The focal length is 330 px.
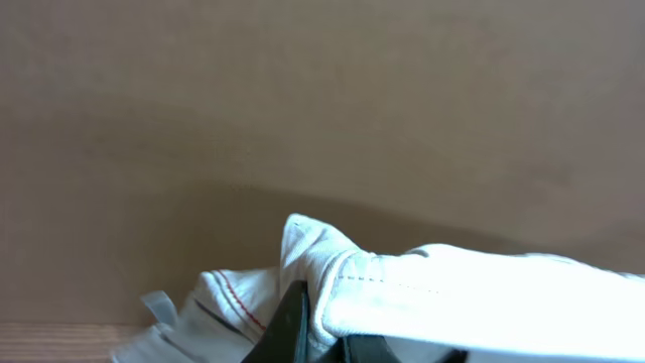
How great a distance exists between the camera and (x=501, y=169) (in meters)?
0.305

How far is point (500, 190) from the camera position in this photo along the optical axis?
1.076 feet

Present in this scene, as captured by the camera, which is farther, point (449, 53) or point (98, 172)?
point (98, 172)

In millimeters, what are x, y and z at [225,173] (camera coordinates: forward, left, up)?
(272, 81, 7)

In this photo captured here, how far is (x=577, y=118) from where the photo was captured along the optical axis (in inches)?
10.55

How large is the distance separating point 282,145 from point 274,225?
0.346 feet

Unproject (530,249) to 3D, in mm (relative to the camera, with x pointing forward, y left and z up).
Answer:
(422, -269, -87)

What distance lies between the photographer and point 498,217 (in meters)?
0.363

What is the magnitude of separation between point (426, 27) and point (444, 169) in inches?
5.40

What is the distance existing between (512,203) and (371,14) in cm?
26.4

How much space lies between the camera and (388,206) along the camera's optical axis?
1.073 feet

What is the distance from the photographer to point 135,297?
16.20 inches

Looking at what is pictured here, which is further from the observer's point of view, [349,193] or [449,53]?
[349,193]

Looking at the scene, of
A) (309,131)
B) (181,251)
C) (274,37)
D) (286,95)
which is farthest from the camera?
(181,251)

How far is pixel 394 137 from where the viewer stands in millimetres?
260

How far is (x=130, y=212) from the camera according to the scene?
29.5 cm

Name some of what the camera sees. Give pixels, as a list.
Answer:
- small pale tag [156,309]

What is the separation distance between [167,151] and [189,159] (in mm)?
17
